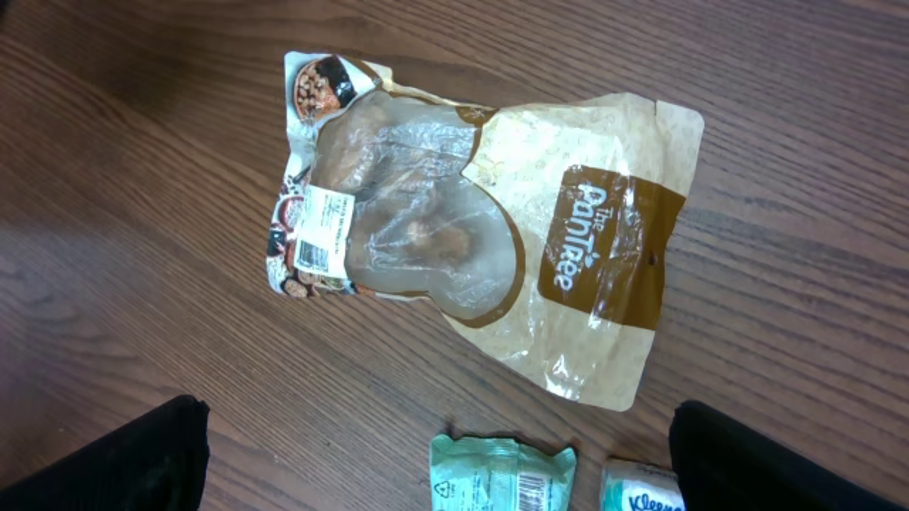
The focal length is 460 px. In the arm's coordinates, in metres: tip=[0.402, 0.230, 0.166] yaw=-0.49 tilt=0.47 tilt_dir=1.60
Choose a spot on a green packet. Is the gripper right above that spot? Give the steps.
Green packet: at (493, 474)
Going straight down, the gripper lands at: (519, 316)
Error right in the image ≈ -0.013 m
Error up in the image ≈ -0.088 m
Image right, in the arm's axes = (cos(yaw), sin(yaw)) = (cos(-0.49), sin(-0.49)) = (0.882, -0.471)
Image up, in the arm's axes = (-sin(yaw), cos(yaw)) = (0.471, 0.882)
Move = error right × image right + error up × image up = -0.013 × (0.882, -0.471) + (-0.088) × (0.471, 0.882) = (-0.053, -0.071) m
New position = tip + move = (0.402, 0.230) + (-0.053, -0.071) = (0.349, 0.159) m
Length of the move = √((-0.053)² + (-0.071)²) = 0.089 m
Lined up (within 0.02 m)? 0.089 ≥ 0.02, so no
